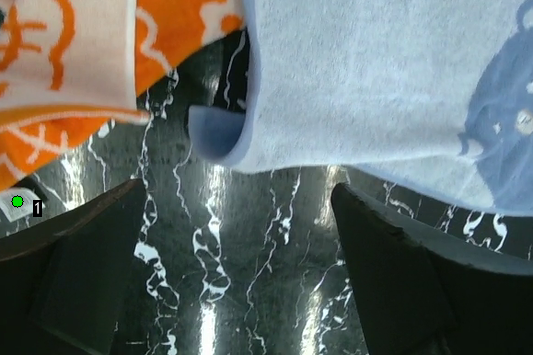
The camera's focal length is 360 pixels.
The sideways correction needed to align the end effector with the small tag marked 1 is 166 millimetres left.
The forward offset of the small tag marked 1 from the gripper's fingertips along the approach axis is 55 millimetres.
